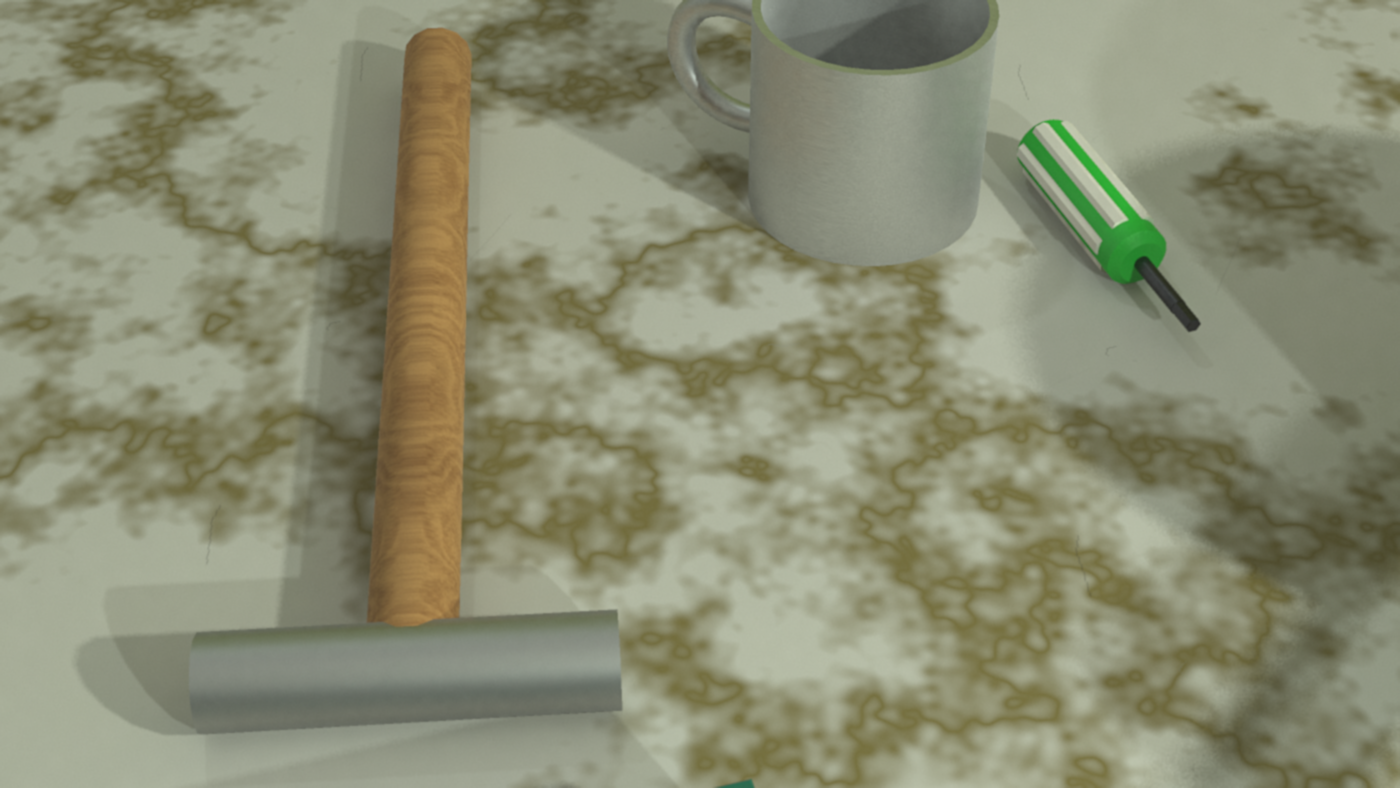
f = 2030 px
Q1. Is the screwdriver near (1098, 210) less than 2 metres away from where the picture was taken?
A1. yep

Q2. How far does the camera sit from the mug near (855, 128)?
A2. about 0.648 metres

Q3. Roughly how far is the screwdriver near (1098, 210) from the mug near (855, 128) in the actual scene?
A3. about 0.089 metres

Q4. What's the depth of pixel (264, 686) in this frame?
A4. about 0.518 metres

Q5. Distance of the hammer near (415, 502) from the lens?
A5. about 0.563 metres

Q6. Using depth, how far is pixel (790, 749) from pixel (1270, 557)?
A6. about 0.156 metres

